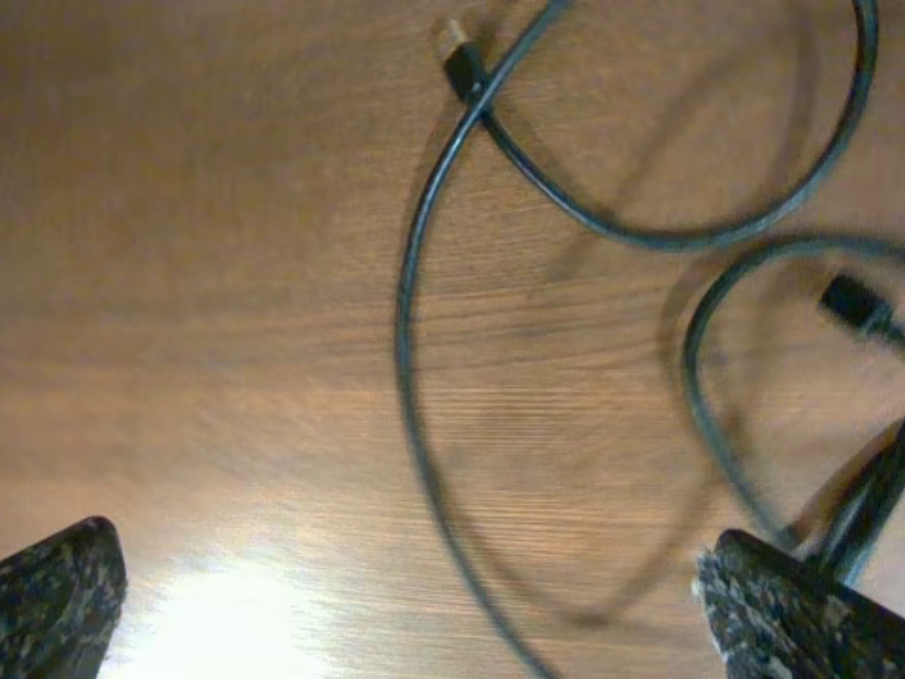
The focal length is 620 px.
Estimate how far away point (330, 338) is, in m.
0.276
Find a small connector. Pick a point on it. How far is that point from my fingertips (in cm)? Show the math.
Where the fingertips would meet: at (421, 557), depth ≈ 9.5 cm
Small connector: at (860, 308), depth ≈ 21.5 cm
Ahead = object depth - fingertip depth = 21.5 - 9.5 = 12.0 cm
Right of the fingertips ≈ 15.4 cm
Down from the fingertips ≈ -4.5 cm
Distance = √(ahead² + right² + down²) = √(12.0² + 15.4² + (-4.5)²) = 20.0 cm
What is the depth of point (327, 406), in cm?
27.6
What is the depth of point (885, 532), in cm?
21.6
